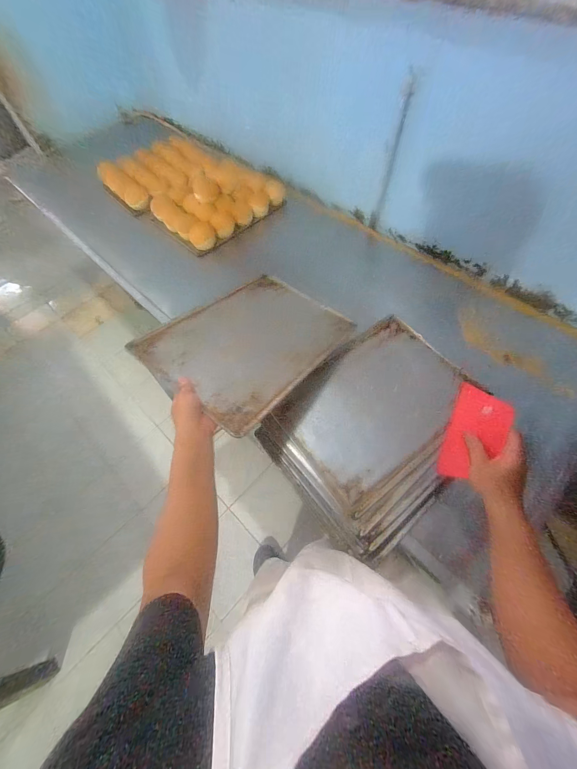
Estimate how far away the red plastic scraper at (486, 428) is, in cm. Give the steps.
Endpoints: (480, 388), (451, 478)
True span ≈ 15.7 cm
Span in pixels = √((480 − 451)² + (478 − 388)²) = 95 px
Focal length ≈ 280 px
Depth = focal length × true span ÷ span in pixels = 280 × 15.7 ÷ 95 = 46.3 cm
